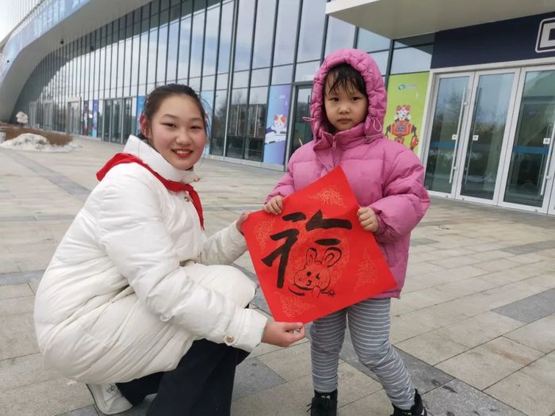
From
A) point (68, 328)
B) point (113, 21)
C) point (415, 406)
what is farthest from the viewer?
point (113, 21)

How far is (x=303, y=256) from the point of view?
66.0 inches

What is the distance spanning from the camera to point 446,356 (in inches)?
97.5

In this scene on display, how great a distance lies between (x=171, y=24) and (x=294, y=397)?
21.6 meters

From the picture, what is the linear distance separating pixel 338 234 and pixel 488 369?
144 cm

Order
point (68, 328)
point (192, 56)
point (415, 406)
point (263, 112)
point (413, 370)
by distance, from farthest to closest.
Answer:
1. point (192, 56)
2. point (263, 112)
3. point (413, 370)
4. point (415, 406)
5. point (68, 328)

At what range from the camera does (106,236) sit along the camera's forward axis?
54.8 inches

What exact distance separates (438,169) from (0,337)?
989cm

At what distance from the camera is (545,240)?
239 inches

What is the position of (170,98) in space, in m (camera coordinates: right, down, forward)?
(-0.40, -0.41, 1.59)

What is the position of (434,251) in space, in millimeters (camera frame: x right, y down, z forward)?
(1881, 521, 5008)

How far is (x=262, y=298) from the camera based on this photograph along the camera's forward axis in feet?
10.3

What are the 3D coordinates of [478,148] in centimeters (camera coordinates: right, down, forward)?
(459, -136, 957)

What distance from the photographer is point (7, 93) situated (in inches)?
1806

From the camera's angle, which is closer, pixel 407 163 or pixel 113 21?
pixel 407 163

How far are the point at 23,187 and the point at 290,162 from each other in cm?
719

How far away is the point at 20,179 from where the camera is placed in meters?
8.37

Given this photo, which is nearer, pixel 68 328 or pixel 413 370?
pixel 68 328

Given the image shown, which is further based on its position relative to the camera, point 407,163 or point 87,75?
point 87,75

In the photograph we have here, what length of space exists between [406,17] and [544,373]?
8672 millimetres

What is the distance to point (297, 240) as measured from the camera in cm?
169

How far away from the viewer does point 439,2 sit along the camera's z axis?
27.1ft

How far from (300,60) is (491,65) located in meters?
6.06
